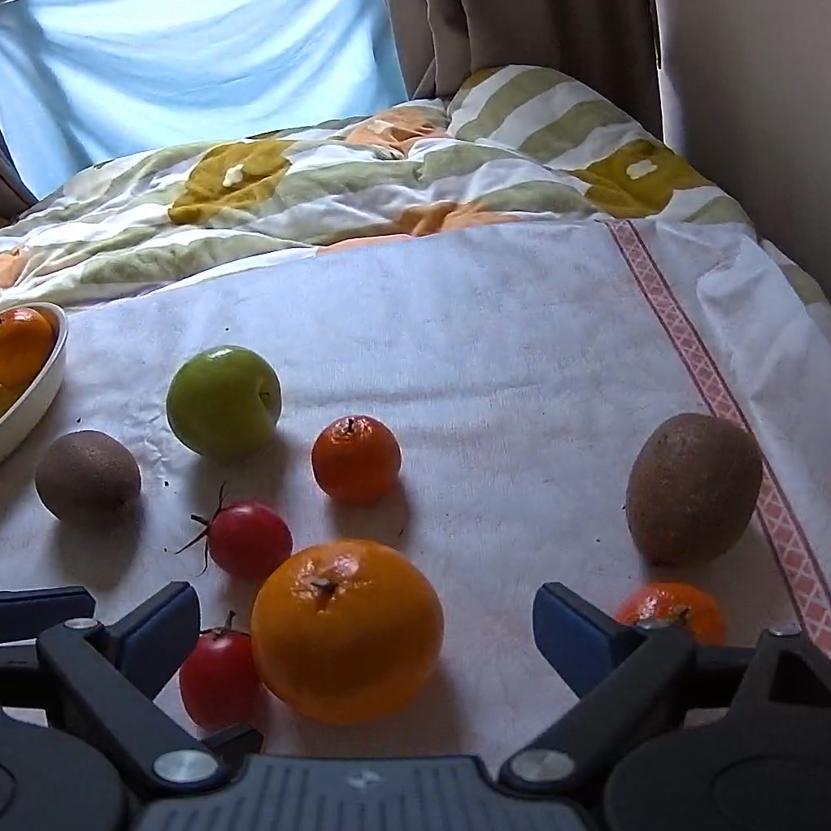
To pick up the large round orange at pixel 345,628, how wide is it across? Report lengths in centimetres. 6 centimetres
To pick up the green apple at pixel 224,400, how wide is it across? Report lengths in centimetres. 6 centimetres
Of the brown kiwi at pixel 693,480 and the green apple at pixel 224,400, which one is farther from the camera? the green apple
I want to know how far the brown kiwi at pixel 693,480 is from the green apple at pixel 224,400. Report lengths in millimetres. 197 millimetres
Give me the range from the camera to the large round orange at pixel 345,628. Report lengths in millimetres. 167 millimetres
